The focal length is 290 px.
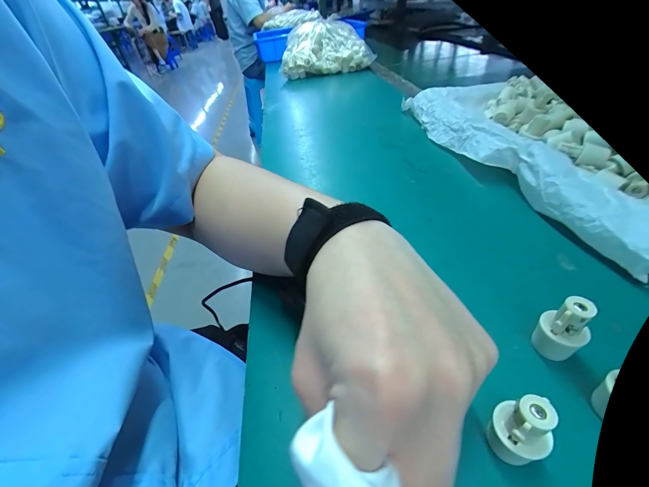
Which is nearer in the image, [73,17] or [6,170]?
[6,170]

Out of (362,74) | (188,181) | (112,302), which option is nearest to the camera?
(112,302)

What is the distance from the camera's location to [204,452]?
230mm

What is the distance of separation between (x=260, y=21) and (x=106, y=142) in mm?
2326

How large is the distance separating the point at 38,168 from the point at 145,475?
19.7 centimetres

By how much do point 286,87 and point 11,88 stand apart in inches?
33.09

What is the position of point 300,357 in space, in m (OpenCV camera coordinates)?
(-0.011, 0.052, 0.131)

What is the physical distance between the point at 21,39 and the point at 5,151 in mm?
58

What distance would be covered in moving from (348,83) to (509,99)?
1.720 feet

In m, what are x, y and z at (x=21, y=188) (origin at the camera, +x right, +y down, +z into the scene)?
(-0.167, -0.030, 0.158)

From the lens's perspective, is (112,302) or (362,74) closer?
(112,302)

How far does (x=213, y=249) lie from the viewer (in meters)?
0.288

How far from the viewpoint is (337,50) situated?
2.913ft

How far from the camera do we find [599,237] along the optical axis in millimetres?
227

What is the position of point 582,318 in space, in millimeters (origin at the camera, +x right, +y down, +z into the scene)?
(138, 40, 154)

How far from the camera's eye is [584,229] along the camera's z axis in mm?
235

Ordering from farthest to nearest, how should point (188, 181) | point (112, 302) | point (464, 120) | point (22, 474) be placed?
point (464, 120) > point (188, 181) > point (112, 302) > point (22, 474)

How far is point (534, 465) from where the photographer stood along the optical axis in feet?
0.469

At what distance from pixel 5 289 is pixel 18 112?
0.092m

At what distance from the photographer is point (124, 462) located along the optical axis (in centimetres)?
18.4

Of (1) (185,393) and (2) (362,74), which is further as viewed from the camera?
(2) (362,74)

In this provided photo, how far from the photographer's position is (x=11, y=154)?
0.501ft

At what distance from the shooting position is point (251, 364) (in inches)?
7.72
